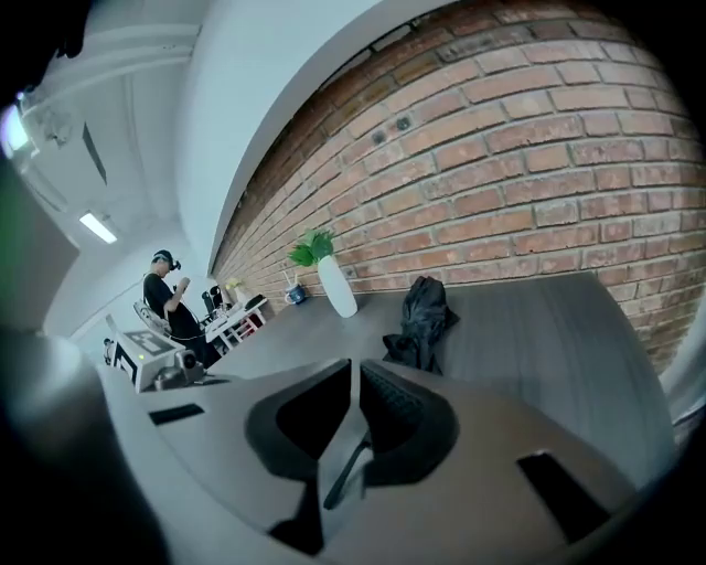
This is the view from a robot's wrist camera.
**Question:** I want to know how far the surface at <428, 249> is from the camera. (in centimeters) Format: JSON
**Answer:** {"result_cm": 44.0}

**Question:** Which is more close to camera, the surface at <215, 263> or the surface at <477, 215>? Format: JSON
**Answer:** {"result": "surface at <477, 215>"}

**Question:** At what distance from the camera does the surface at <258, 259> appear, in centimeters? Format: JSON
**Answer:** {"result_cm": 111.6}

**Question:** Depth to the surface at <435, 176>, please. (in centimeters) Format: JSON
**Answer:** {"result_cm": 33.6}

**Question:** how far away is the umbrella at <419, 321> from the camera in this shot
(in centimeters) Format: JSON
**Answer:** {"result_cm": 28.6}

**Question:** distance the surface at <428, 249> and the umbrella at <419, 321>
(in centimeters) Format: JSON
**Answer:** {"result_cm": 24.0}

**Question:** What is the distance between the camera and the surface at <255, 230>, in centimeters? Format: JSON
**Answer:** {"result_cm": 94.8}

